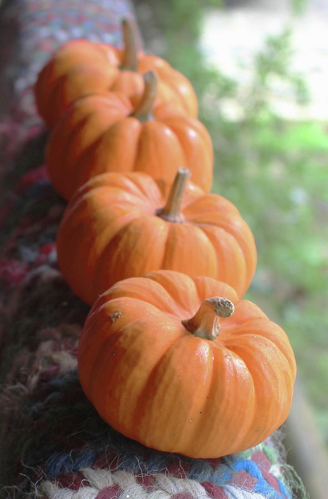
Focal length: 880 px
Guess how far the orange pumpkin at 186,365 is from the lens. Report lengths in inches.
Depth: 12.6 in.
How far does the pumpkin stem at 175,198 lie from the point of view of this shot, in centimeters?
I'd estimate 39.8 cm.
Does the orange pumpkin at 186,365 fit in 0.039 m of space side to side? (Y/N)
N
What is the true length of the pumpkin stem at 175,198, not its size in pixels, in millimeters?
Roughly 25 mm.
